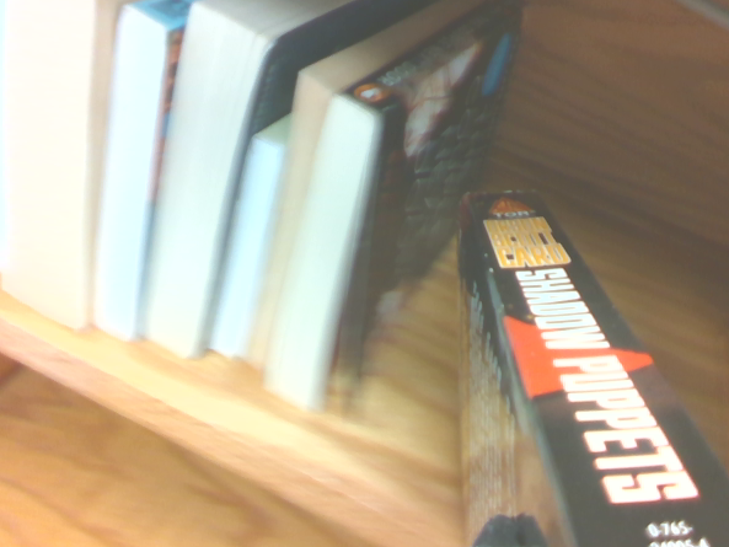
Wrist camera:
Is the spot at pixel 606,184 more remote from the camera than the spot at pixel 51,441? Write 1 for yes and 0 for no.
0
The spot at pixel 417,435 — depth? Answer in cm. Number only.
27.7
Find the depth of the spot at pixel 165,304. Answer in cm. Number only.
27.7
what depth is the spot at pixel 679,375 at
Answer in cm. Number only.
36.9
Less than 90 centimeters between the lens and the spot at pixel 598,95? Write 1 for yes and 0 for no.
1
depth from camera for the spot at pixel 380,464
Answer in cm. Number only.
26.1
